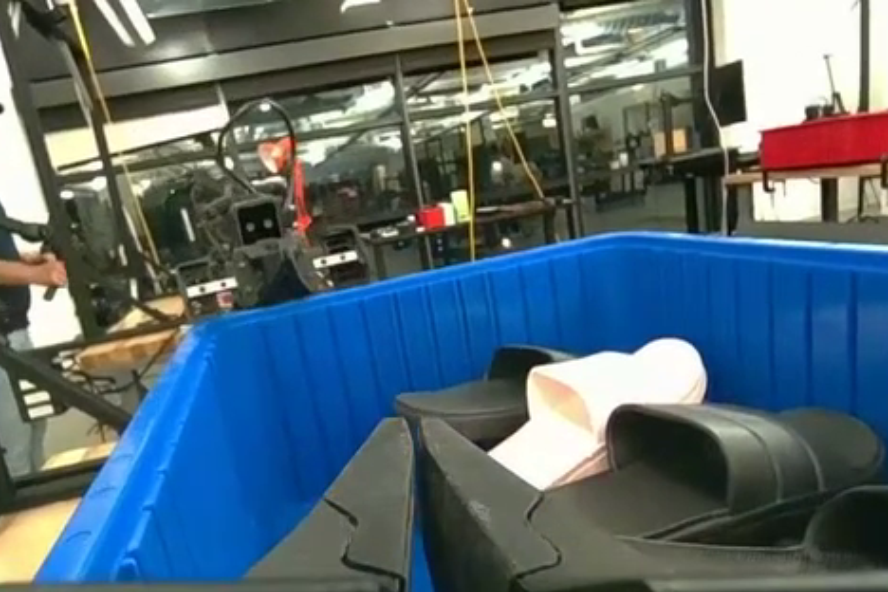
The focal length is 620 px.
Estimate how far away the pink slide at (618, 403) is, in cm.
47.3
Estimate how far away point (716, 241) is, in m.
0.480
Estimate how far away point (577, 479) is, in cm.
42.5
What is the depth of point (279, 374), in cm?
57.8
